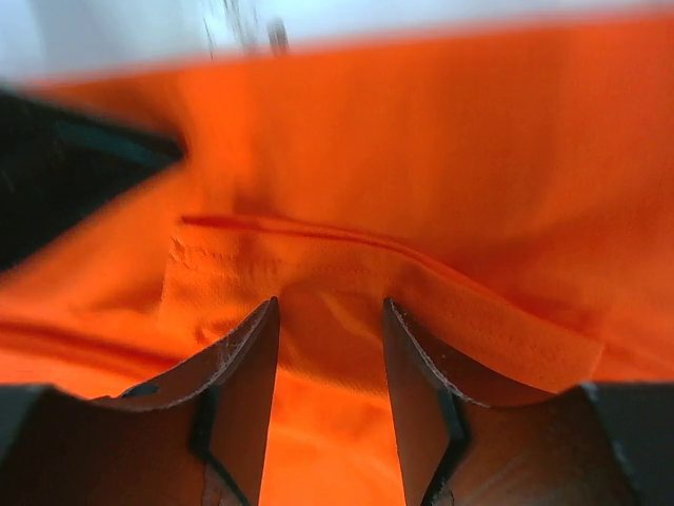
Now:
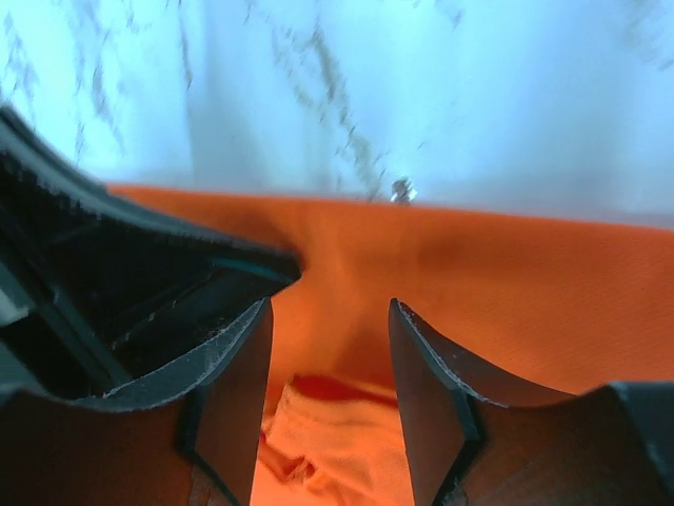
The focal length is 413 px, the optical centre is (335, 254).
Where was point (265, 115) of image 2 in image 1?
out of view
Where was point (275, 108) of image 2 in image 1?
out of view
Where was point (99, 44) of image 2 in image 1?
out of view
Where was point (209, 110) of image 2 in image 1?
out of view
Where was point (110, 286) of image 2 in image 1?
out of view
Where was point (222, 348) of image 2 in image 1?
on the gripper
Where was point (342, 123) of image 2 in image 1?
out of view
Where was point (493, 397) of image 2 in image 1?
on the gripper
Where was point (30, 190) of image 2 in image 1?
moved
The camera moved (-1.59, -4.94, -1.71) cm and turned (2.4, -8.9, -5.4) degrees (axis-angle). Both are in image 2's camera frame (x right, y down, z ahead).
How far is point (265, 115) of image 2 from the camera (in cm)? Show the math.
Match in image 1: out of view, so can't triangulate
Estimated depth ≈ 18.2 cm
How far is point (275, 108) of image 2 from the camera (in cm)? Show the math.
Match in image 1: out of view, so can't triangulate
Estimated depth ≈ 17.9 cm
